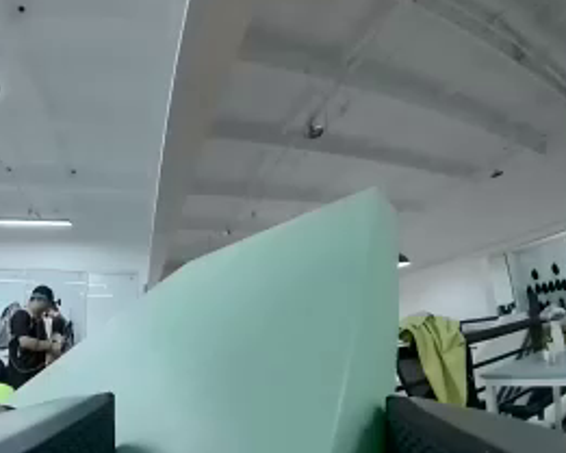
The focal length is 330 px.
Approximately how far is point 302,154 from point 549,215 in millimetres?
4334

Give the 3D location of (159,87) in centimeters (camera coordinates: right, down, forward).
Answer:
(-127.2, -147.2, 313.9)

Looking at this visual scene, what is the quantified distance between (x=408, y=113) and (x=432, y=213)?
332.9cm

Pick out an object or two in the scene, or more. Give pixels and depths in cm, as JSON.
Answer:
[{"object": "board", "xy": [254, 430], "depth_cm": 10.2}]

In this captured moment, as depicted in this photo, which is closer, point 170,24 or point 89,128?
point 170,24

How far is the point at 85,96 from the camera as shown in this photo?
3012mm

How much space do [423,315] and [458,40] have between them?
2704 millimetres

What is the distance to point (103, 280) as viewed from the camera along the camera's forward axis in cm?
507.5

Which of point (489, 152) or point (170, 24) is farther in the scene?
point (489, 152)

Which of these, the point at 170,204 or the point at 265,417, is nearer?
the point at 265,417

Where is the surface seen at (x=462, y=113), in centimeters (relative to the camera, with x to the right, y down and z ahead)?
(234.4, -146.0, 391.2)

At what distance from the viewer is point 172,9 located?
231.1 cm

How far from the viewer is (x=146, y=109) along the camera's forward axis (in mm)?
3417

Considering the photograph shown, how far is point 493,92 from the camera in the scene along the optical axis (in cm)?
358.0

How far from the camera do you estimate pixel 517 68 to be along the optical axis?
3.150m

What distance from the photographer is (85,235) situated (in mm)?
5051

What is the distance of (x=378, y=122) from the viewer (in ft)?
13.972

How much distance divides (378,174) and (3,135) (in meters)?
5.679
